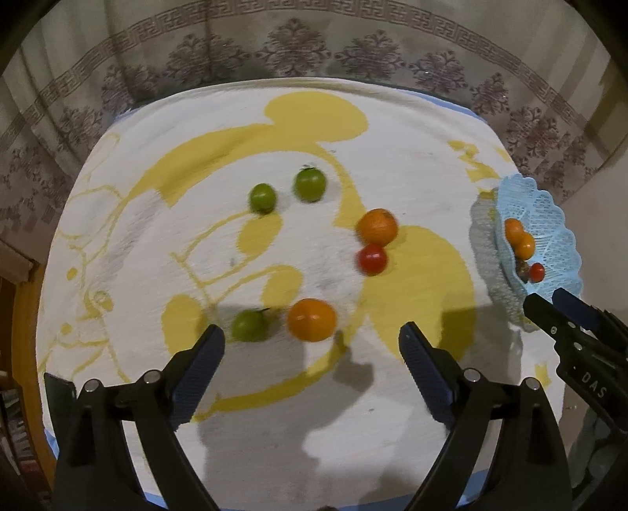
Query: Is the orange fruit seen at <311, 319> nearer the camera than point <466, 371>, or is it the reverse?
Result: The closer one is point <466, 371>.
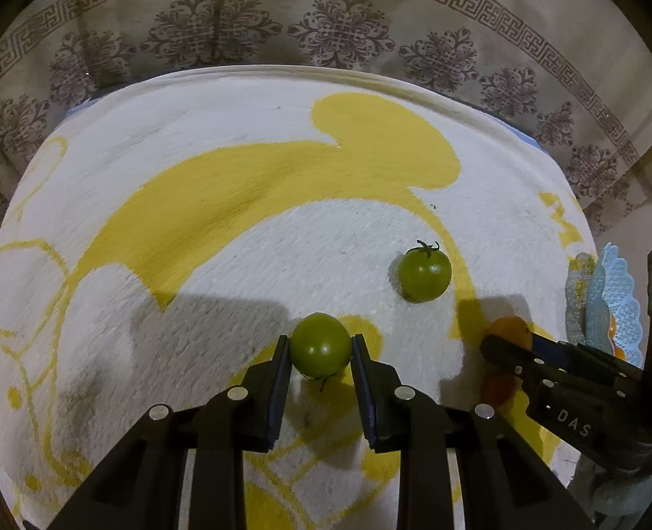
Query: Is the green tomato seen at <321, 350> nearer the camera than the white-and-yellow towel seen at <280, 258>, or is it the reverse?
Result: The closer one is the green tomato.
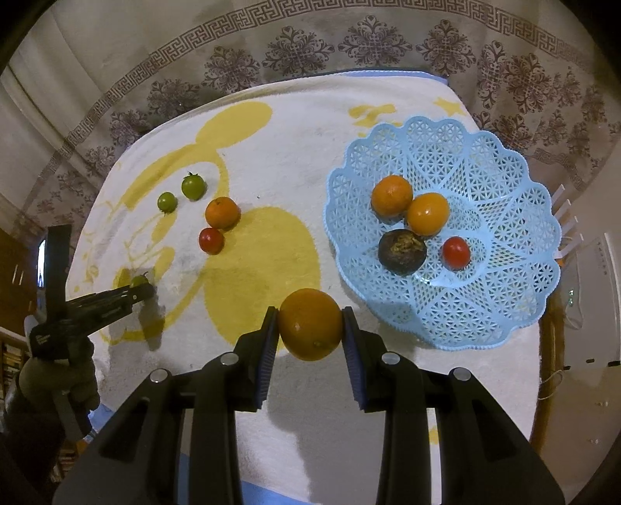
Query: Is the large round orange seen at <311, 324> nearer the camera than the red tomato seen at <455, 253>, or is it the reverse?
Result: The closer one is the large round orange.
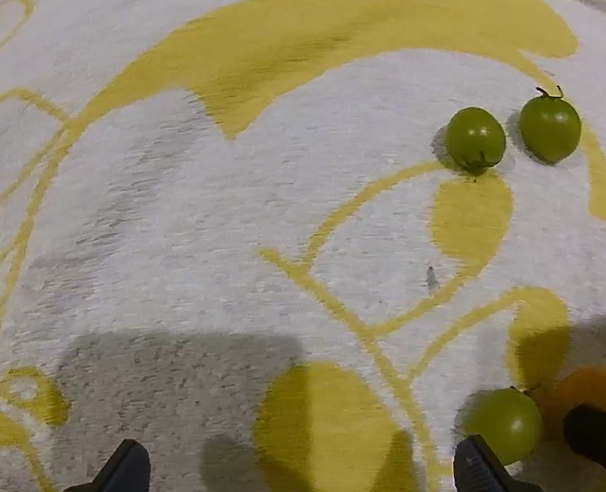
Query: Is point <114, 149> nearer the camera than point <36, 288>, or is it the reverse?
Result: The closer one is point <36, 288>.
